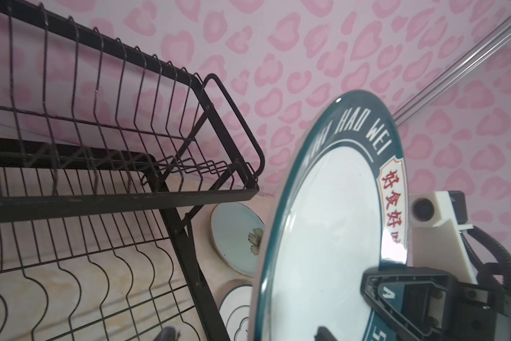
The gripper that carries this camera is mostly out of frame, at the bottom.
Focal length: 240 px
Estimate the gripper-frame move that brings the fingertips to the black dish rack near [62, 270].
Left 0.254 metres / down 0.138 metres / forward 0.194 metres
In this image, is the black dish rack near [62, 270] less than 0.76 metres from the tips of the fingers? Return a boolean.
True
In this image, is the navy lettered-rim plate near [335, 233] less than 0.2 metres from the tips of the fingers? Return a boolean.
True
